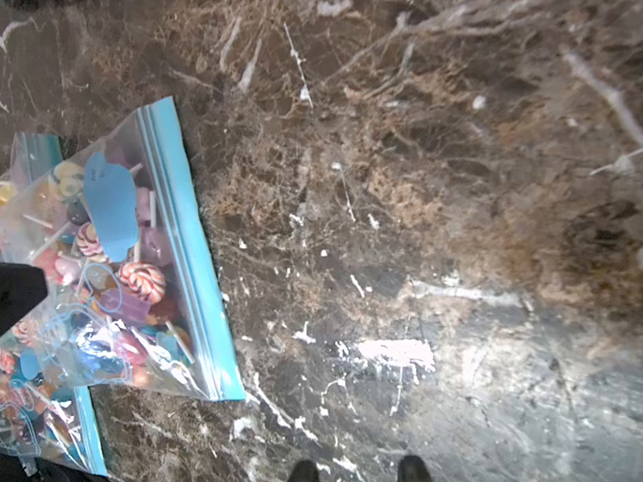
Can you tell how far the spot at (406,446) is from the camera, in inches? 6.7in.
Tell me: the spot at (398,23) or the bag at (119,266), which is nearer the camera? The spot at (398,23).
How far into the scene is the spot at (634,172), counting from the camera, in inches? 4.3in.
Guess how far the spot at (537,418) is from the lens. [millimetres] 135mm.
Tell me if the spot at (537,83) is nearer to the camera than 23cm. Yes.
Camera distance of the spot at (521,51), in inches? 4.8in.
